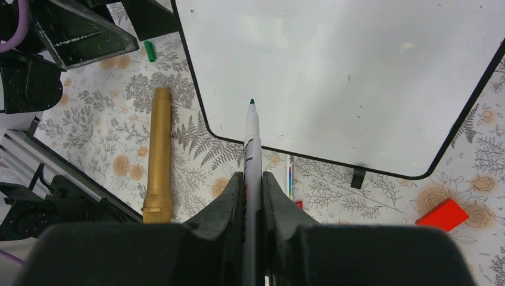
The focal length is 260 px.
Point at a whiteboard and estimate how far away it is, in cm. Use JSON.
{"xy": [358, 71], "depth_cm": 24.5}
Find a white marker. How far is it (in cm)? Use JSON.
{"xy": [253, 170], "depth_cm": 13.6}
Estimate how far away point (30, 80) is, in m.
0.314
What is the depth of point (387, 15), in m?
0.205
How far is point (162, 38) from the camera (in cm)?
47.8
